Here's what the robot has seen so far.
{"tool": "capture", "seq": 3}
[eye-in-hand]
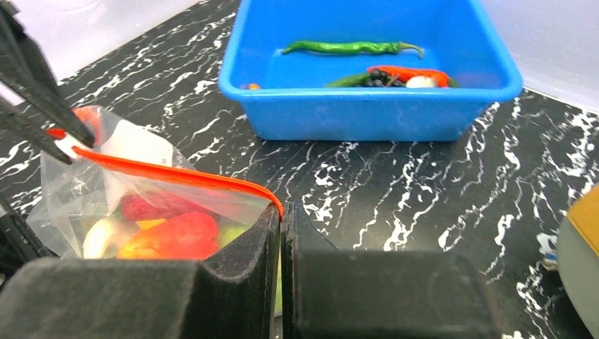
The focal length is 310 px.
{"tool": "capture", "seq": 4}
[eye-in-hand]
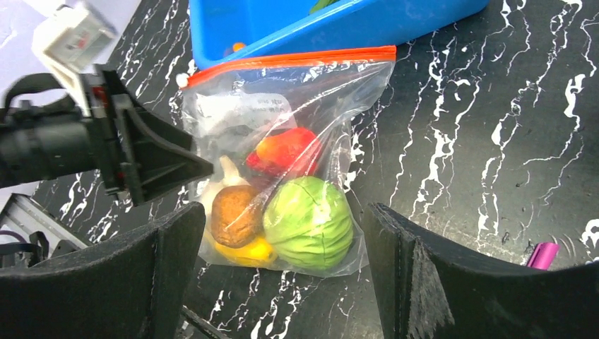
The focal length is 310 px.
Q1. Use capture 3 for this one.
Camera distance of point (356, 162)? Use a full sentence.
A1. Measured from the camera, point (356, 162) is 0.474m away.

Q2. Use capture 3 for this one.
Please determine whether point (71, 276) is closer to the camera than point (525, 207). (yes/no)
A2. yes

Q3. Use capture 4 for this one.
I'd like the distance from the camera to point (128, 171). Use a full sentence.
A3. The image puts point (128, 171) at a depth of 0.252m.

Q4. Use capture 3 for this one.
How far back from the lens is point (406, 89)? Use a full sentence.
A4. From the lens, point (406, 89) is about 0.377m away.

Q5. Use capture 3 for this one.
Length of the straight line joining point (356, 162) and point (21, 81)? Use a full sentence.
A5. The straight-line distance between point (356, 162) and point (21, 81) is 0.398m.

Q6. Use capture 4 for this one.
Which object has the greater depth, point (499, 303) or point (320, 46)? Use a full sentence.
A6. Out of point (499, 303) and point (320, 46), the one further from the camera is point (320, 46).

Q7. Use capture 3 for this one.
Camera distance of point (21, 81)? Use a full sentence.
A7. The camera depth at point (21, 81) is 0.142m.

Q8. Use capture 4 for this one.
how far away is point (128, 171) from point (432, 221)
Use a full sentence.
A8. As the crow flies, point (432, 221) to point (128, 171) is 0.305m.

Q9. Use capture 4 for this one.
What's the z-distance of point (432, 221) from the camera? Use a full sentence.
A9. In camera coordinates, point (432, 221) has a depth of 0.336m.

